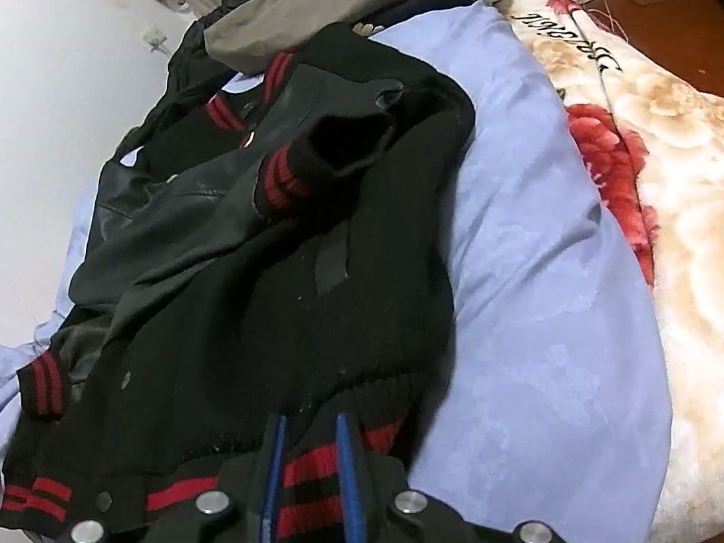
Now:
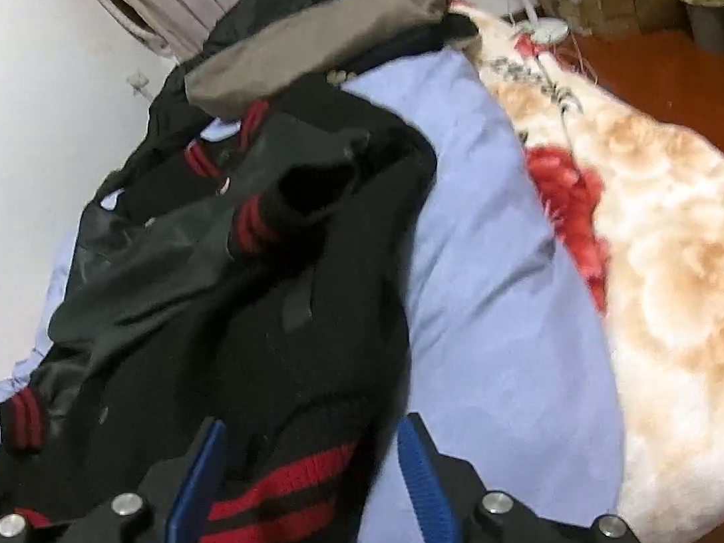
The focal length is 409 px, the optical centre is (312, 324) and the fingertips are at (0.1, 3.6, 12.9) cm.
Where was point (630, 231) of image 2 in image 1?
[676, 201]
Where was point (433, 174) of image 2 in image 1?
[472, 128]
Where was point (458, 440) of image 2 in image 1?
[506, 419]
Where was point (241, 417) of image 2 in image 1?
[273, 386]
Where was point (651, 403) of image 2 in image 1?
[698, 389]
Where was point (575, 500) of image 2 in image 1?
[621, 488]
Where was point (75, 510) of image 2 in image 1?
[95, 476]
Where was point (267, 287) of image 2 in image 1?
[297, 243]
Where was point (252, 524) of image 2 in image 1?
[289, 505]
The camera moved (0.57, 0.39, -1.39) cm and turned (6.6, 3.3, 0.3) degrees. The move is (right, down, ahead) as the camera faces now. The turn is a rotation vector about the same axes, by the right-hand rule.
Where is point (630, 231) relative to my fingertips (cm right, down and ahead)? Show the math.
Same point in image 1: (676, 201)
Lens distortion: too large to triangulate
Estimated depth ≈ 19.1 cm
Right of the camera ≈ 19.7 cm
Down from the camera ≈ -5.7 cm
Offset = (right, down, depth) − fingertips = (19.7, -5.7, 19.1) − (0.1, 3.6, 12.9) = (19.6, -9.3, 6.2) cm
Would closing now pinch that exact spot? no
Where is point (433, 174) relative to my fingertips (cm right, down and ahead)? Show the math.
Same point in image 1: (472, 128)
Lens distortion: too large to triangulate
Estimated depth ≈ 26.0 cm
Right of the camera ≈ 8.4 cm
Down from the camera ≈ -10.3 cm
Offset = (right, down, depth) − fingertips = (8.4, -10.3, 26.0) − (0.1, 3.6, 12.9) = (8.3, -13.9, 13.1) cm
Would closing now pinch that exact spot? no
